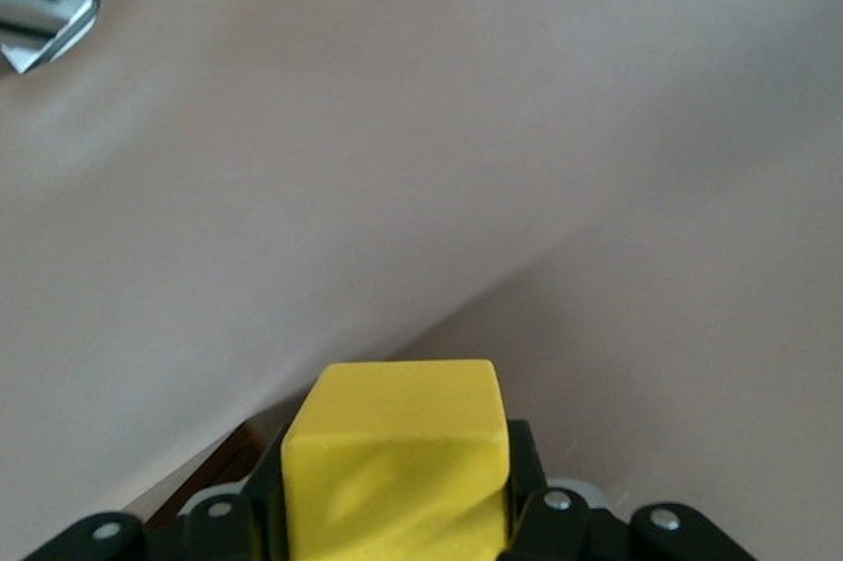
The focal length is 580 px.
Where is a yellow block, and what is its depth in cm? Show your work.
Pixel: (395, 445)
Edge pixels: (283, 478), (506, 478)
Size in the image = 506 − 283 = 223 px
Physical size ≈ 4.9 cm
Distance from the camera = focal length × physical size ÷ size in the image = 580 × 4.9 ÷ 223 = 12.7 cm
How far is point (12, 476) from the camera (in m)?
0.491
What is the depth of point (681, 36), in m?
0.377
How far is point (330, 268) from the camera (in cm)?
42.8
